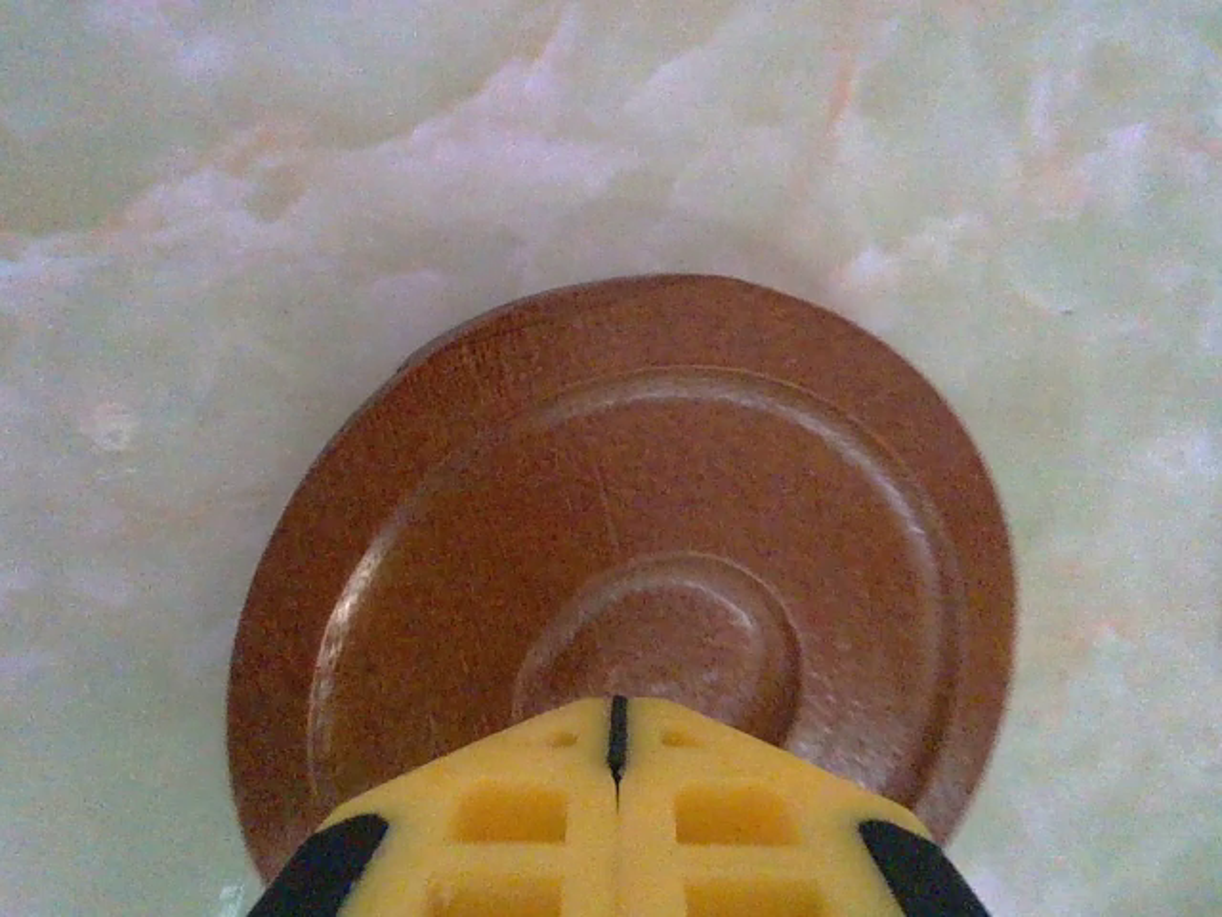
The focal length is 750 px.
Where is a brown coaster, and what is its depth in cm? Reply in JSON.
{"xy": [680, 488], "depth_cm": 9.5}
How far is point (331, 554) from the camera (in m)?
0.087
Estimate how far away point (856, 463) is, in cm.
10.1
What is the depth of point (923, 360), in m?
0.112
